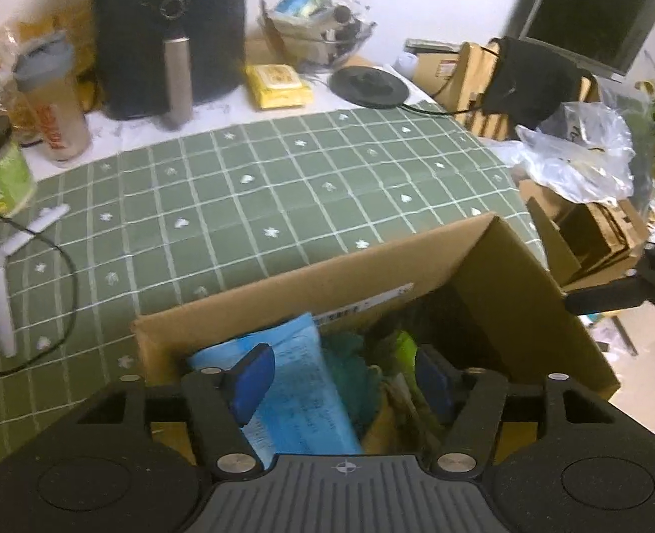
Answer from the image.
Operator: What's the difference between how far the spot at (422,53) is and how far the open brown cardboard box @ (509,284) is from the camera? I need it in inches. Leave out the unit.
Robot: 27.5
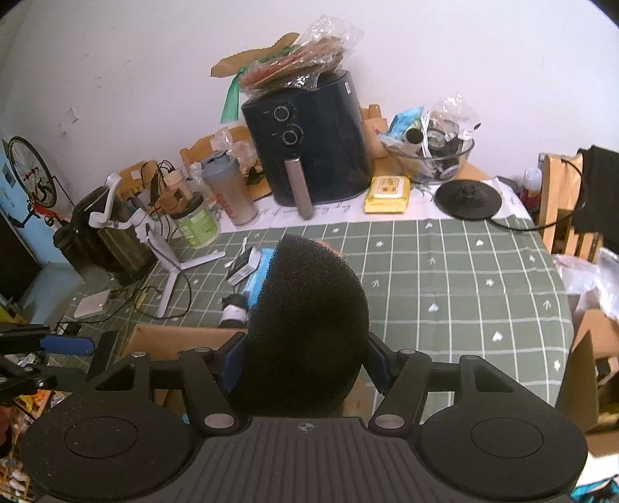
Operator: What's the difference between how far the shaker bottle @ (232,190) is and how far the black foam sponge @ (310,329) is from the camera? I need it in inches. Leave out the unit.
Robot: 20.6
